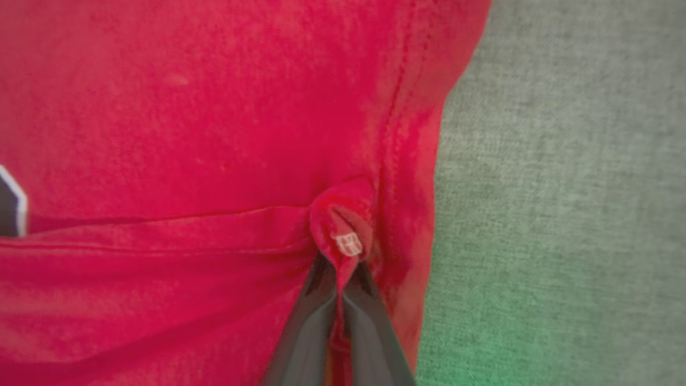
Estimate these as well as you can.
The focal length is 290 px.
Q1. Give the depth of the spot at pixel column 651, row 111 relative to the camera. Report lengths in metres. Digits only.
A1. 0.079

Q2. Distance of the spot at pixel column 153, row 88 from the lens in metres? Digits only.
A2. 0.088

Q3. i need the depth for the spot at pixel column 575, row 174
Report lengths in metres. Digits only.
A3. 0.081

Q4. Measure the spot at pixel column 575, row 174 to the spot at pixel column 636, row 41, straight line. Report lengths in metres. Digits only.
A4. 0.042

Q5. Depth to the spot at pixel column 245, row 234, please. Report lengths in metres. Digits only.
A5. 0.086

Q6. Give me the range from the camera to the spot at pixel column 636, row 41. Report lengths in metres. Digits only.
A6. 0.080

